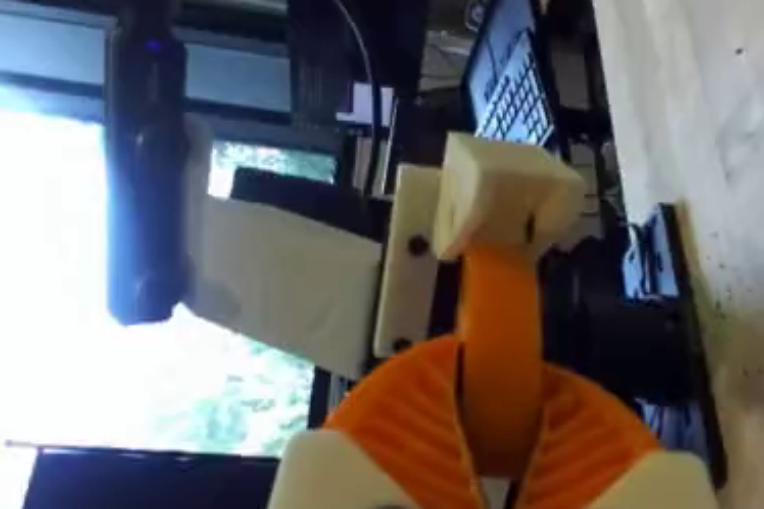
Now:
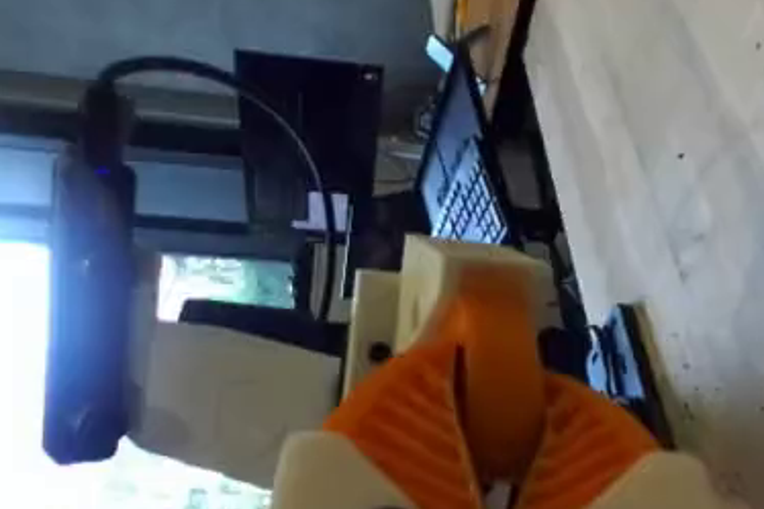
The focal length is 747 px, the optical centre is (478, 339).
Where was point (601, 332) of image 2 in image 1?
[641, 230]
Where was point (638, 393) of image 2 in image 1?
[672, 291]
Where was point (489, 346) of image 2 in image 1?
moved
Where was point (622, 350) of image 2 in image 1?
[659, 249]
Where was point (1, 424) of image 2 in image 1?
[50, 299]
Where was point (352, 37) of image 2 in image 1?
out of view
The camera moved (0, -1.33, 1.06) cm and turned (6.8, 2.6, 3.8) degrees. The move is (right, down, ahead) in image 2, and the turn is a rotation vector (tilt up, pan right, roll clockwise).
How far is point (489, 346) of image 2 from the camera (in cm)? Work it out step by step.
Match in image 1: it moved, so can't triangulate
Depth by eye ≈ 18.3 cm
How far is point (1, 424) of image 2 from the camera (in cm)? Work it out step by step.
Match in image 1: (50, 299)
Lens distortion: small
With the camera's turn undone = (50, 299) rotated by (-6.8, -2.6, -3.8) degrees = (4, 418)
Disparity in y = 418 - 424 = -6 px, too small to triangulate
Depth by eye ≈ 239.8 cm
